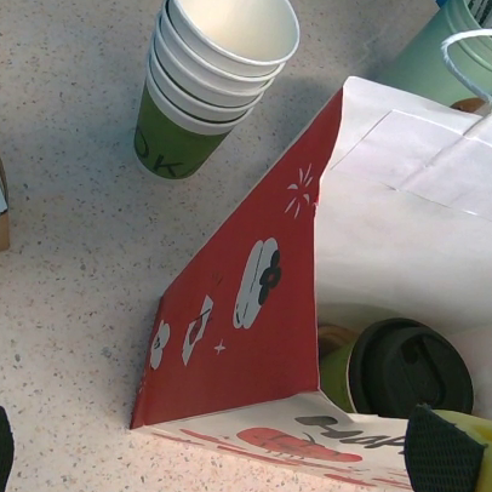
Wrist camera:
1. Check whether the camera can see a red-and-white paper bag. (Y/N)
Y.
